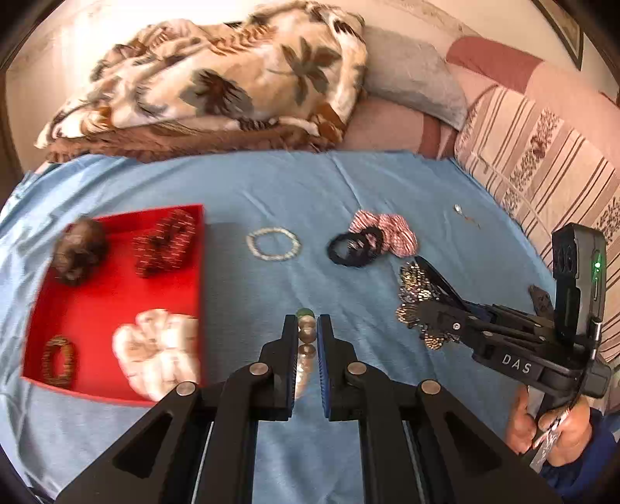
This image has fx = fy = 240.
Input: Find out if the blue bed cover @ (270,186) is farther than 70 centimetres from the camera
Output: no
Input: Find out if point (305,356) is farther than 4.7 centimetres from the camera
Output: yes
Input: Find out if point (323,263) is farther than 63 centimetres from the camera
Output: no
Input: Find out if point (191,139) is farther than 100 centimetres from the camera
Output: no
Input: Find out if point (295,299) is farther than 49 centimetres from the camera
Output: no
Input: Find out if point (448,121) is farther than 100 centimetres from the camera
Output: no
